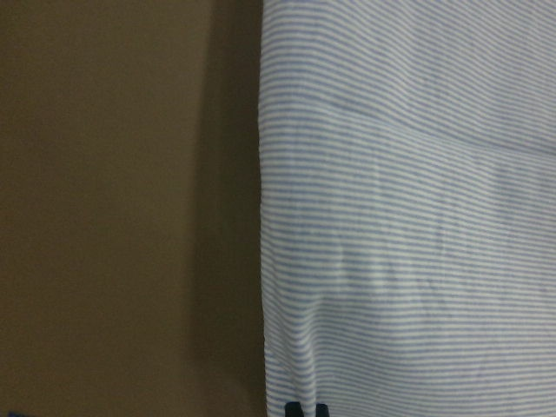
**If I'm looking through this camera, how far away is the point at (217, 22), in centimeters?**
Somewhere near 15.1 cm.

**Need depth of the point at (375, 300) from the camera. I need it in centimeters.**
It's about 13.8 cm away.

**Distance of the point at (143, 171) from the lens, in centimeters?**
14.7 cm from the camera.

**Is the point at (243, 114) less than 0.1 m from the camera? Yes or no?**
no

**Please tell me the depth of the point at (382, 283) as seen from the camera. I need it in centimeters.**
It's roughly 13.9 cm from the lens.

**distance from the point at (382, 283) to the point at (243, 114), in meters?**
They're about 0.081 m apart.

